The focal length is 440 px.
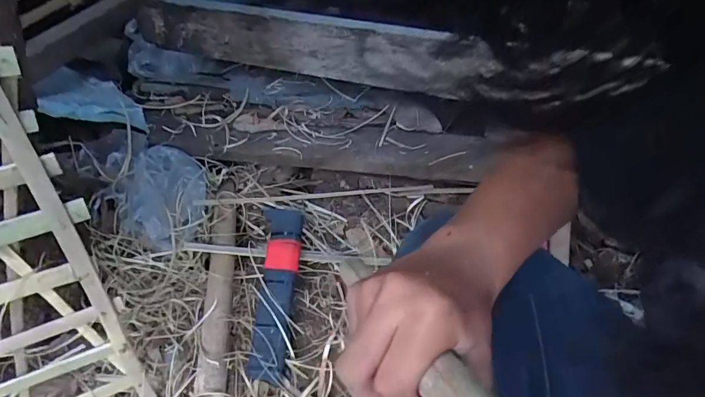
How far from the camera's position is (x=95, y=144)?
94.6 cm

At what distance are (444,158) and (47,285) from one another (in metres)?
0.712

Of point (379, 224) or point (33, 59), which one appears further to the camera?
point (33, 59)

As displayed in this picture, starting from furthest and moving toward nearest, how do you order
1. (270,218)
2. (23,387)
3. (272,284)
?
(270,218), (272,284), (23,387)

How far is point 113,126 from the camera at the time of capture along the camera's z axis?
0.953 meters

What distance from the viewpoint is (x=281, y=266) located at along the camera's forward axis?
80.5 centimetres

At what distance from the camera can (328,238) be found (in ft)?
3.026

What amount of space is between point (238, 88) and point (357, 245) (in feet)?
1.594

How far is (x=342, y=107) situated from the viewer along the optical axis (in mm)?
1047

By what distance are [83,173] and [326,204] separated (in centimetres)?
51.1

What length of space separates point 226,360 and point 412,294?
54.3 cm

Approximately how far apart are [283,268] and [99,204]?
382 mm

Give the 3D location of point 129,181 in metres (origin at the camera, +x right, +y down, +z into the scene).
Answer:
(-0.464, -0.035, 0.911)

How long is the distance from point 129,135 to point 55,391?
0.512 meters

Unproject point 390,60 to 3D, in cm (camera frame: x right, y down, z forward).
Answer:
(7.2, -26.1, 83.2)

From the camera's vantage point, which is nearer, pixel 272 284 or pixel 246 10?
pixel 272 284

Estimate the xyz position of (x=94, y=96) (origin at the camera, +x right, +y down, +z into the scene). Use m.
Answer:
(-0.573, -0.225, 0.974)

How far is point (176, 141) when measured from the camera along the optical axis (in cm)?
98.2

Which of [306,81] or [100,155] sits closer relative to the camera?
[100,155]

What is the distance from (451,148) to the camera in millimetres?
950

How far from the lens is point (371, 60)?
83.6cm

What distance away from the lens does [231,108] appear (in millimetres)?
1029

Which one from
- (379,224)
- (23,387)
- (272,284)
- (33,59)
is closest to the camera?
(23,387)
